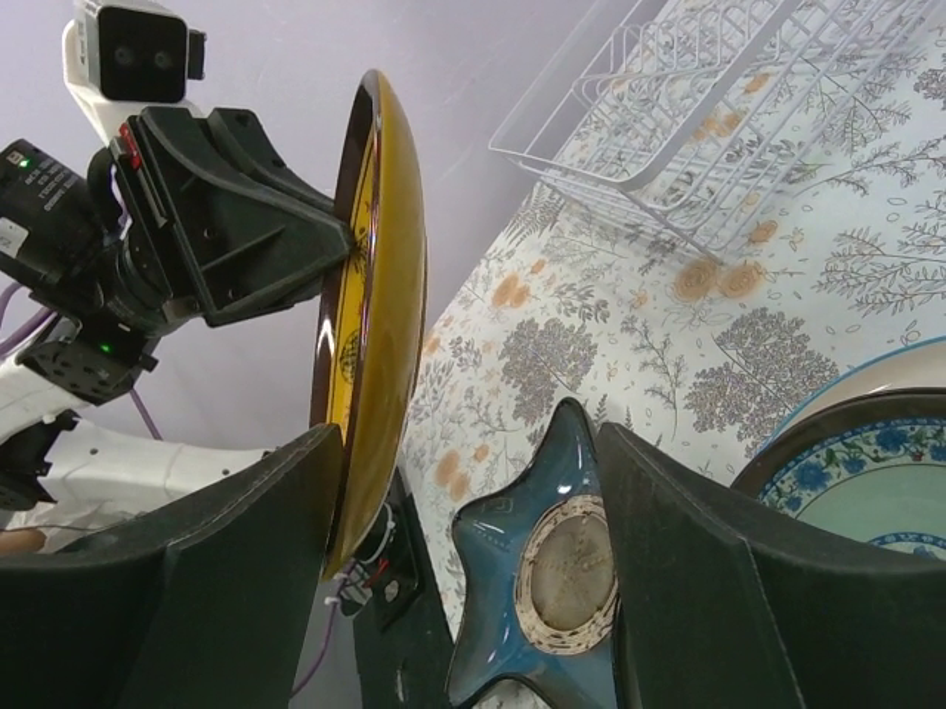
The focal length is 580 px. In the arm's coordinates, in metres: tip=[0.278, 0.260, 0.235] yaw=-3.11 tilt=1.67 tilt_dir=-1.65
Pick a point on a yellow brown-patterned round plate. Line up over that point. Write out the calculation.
Yellow brown-patterned round plate: pixel (376, 296)
Going straight down, the gripper lands at: (865, 659)
Gap right in the picture: about 0.022 m (measured in the arm's xy plane; from this camera angle, the point appears left of the landing spot)
Gap up in the picture: about -0.003 m
Picture right, in the arm's axes = (cos(yaw), sin(yaw)) = (cos(-3.11), sin(-3.11)) = (-1.000, -0.032)
Picture up, in the arm's axes = (-sin(yaw), cos(yaw)) = (0.032, -1.000)
Move = gap right * picture right + gap up * picture up = 0.022 * (-1.000, -0.032) + (-0.003) * (0.032, -1.000) = (-0.022, 0.002) m
Target = tip + move = (0.278, 0.260) + (-0.022, 0.002) = (0.256, 0.262) m
Length of the move = sqrt((-0.022)^2 + 0.002^2) = 0.022 m
Lined up already (within 0.02 m)? 0.022 >= 0.02, so no
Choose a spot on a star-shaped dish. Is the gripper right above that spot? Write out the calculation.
Star-shaped dish: pixel (529, 539)
Going straight down, the gripper lands at: (865, 659)
Gap right in the picture: about -0.178 m
Gap up in the picture: about 0.135 m
Picture right, in the arm's axes = (cos(yaw), sin(yaw)) = (cos(-3.11), sin(-3.11)) = (-1.000, -0.032)
Picture up, in the arm's axes = (-sin(yaw), cos(yaw)) = (0.032, -1.000)
Move = gap right * picture right + gap up * picture up = -0.178 * (-1.000, -0.032) + 0.135 * (0.032, -1.000) = (0.182, -0.129) m
Target = tip + move = (0.278, 0.260) + (0.182, -0.129) = (0.460, 0.131) m
Length of the move = sqrt(0.182^2 + (-0.129)^2) = 0.223 m
Lined up (within 0.02 m)? 0.223 >= 0.02, so no
